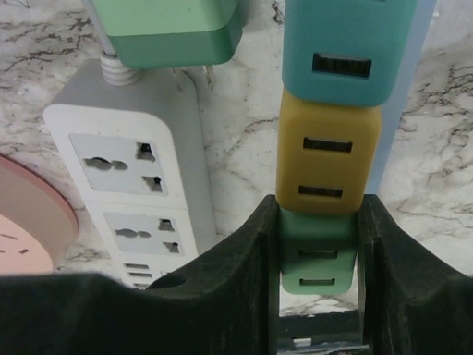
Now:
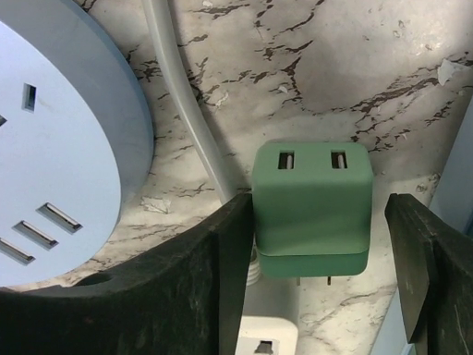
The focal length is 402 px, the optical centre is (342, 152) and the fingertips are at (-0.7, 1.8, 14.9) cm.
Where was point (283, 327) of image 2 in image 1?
[154, 126]
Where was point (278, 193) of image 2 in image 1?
out of view
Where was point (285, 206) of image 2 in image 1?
out of view
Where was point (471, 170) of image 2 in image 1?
out of view
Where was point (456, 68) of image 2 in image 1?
out of view
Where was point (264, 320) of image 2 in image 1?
[130, 115]
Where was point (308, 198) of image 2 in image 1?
out of view
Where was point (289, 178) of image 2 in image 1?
out of view
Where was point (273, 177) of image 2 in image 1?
out of view
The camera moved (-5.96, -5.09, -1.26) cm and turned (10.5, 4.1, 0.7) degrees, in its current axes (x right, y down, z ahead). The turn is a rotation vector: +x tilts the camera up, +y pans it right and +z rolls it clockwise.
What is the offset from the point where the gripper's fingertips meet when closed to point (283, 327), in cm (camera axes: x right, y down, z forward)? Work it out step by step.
Match in image 1: (154, 126)
Lens distortion: small
Corrected for the turn = (154, 126) rotated by (-10.5, -4.1, -0.7) degrees = (117, 203)
Disparity in x = 117 - 283 = -166 px
Pixels from centre = 117 - 342 = -225 px
Depth = (focal length × move right - pixels from centre × move ahead) / disparity = (402 × (-5.96) - (-225) × (-1.26)) / (-166) = (-2395.92 - 283.5) / (-166) = -2679.42 / (-166) = 16.1 cm
Right of the camera = (x - centre x) × depth / focal length = (283 - 342) × 16.1 / 402 = -2.4 cm
Down from the camera = (y - centre y) × depth / focal length = (327 - 152) × 16.1 / 402 = 7.0 cm
Offset = (right, down, depth) - fingertips = (-2.4, 7.0, 16.1) - (-0.7, 1.8, 14.9) = (-1.7, 5.2, 1.2) cm
Would the fingertips close on that exact spot? no
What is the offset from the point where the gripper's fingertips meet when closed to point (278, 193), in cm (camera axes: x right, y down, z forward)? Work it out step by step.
Match in image 1: out of view, so can't triangulate
Depth ≈ 13.1 cm
Right of the camera = (x - centre x) × depth / focal length = (278 - 342) × 13.1 / 402 = -2.1 cm
Down from the camera = (y - centre y) × depth / focal length = (193 - 152) × 13.1 / 402 = 1.3 cm
Offset = (right, down, depth) - fingertips = (-2.1, 1.3, 13.1) - (-0.7, 1.8, 14.9) = (-1.4, -0.5, -1.8) cm
Would the fingertips close on that exact spot? maybe
